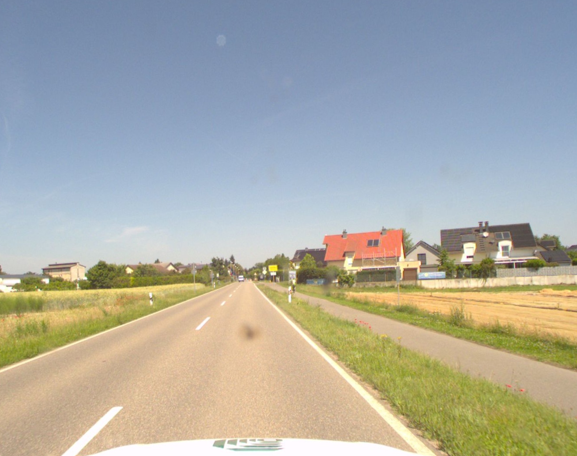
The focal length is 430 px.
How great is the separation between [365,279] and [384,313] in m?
53.9

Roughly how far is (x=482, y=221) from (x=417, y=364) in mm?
82108

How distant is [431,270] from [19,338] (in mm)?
67329

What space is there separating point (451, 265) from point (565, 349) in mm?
61908

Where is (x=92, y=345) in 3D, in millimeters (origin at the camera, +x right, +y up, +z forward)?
(-4844, -2853, 9877)

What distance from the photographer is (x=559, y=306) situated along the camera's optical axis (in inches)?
1112

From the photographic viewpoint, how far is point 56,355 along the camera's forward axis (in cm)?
901

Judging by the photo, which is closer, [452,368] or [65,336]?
[452,368]

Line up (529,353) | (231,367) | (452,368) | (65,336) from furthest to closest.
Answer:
(65,336), (529,353), (452,368), (231,367)

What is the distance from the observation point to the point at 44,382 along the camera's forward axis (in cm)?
607

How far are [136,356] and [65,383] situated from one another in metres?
2.11

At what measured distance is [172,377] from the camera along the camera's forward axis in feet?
20.3

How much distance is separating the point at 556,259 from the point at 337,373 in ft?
251

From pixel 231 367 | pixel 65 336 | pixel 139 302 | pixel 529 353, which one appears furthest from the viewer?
pixel 139 302

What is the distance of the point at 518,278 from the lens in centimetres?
6636

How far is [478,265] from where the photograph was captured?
68189 millimetres

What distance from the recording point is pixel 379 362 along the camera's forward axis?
6.90 meters

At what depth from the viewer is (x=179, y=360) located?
7.52 m

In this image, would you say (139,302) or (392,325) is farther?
(139,302)

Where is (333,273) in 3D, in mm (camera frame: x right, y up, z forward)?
(7445, -7777, 74569)

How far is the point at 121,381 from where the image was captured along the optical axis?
602 cm

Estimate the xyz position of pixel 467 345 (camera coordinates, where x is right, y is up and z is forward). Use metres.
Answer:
(4.70, -3.11, 11.70)

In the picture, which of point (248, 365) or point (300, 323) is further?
point (300, 323)
